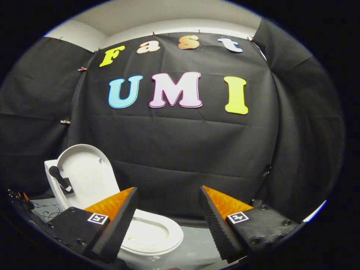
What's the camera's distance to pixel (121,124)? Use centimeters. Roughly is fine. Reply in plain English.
Pixel (121,124) sits 82 cm from the camera.

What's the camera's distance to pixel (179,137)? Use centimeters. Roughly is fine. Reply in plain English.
Pixel (179,137) sits 74 cm from the camera.

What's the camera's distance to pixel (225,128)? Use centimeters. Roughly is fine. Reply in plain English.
Pixel (225,128) sits 70 cm from the camera.

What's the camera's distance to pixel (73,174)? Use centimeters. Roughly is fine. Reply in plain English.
Pixel (73,174) sits 33 cm from the camera.

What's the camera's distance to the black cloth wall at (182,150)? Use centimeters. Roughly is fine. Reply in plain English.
The black cloth wall at (182,150) sits 73 cm from the camera.

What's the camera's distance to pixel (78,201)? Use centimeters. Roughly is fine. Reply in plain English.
Pixel (78,201) sits 30 cm from the camera.

